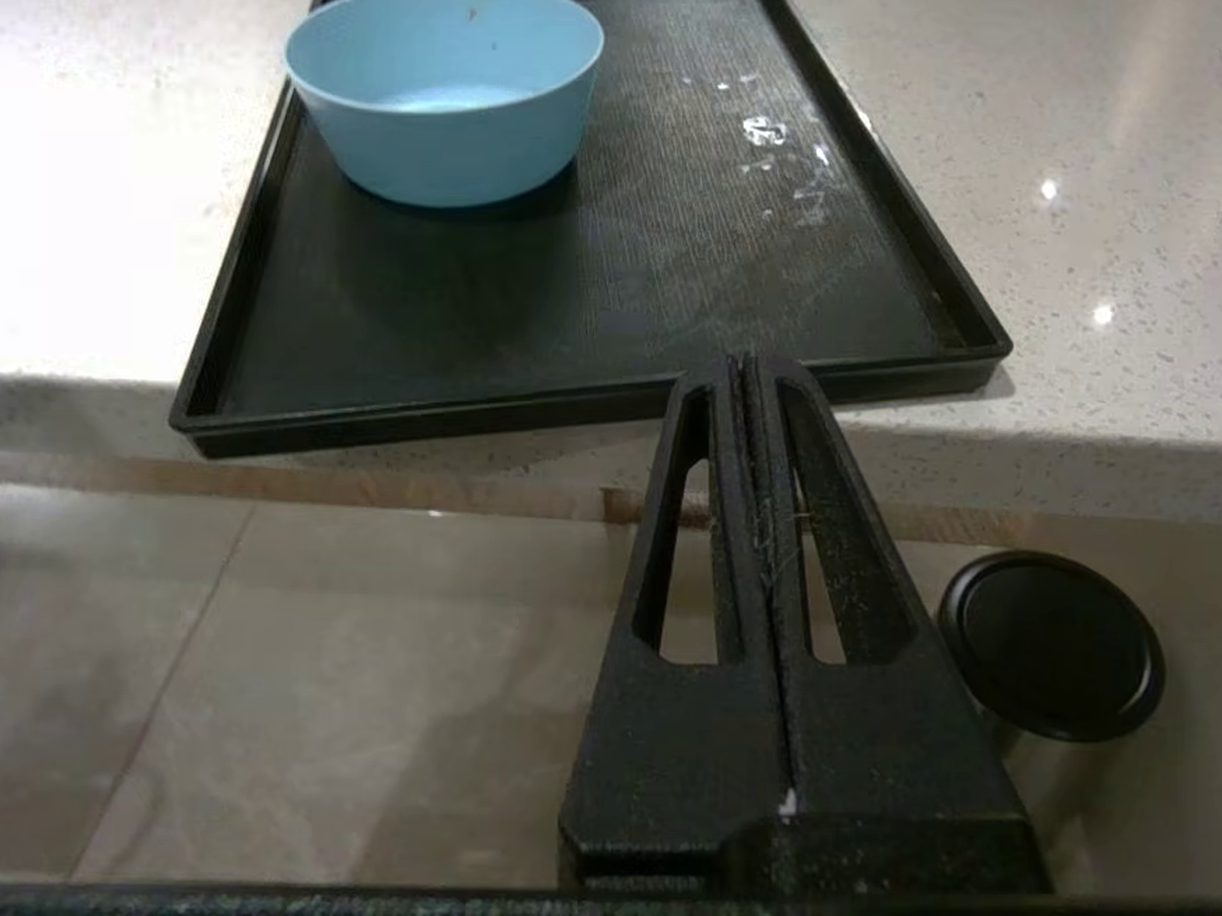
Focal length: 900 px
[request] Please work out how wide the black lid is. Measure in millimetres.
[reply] Maybe 210 mm.
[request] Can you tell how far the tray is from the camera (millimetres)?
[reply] It's 309 mm away.
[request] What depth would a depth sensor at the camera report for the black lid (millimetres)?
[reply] The black lid sits about 837 mm away.
